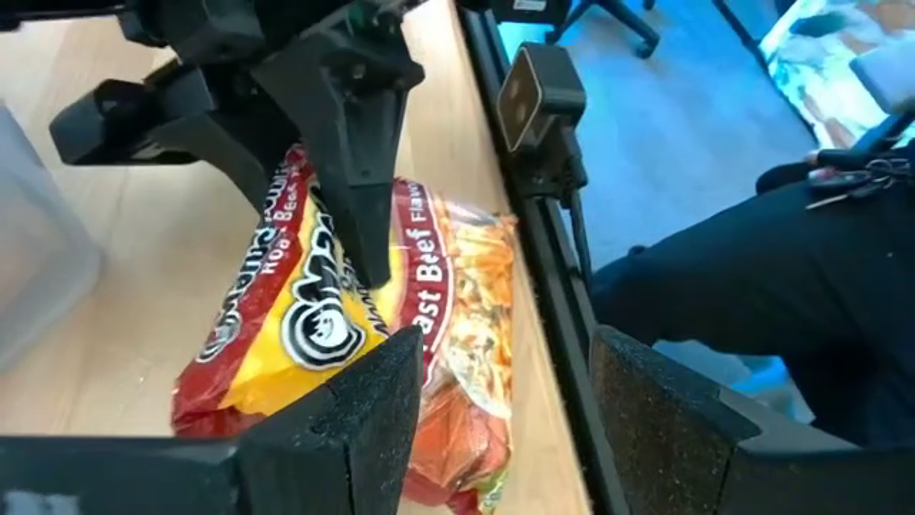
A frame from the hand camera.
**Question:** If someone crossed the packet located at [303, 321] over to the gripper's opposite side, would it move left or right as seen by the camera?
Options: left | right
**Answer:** right

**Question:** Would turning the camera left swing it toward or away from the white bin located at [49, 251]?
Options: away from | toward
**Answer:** toward

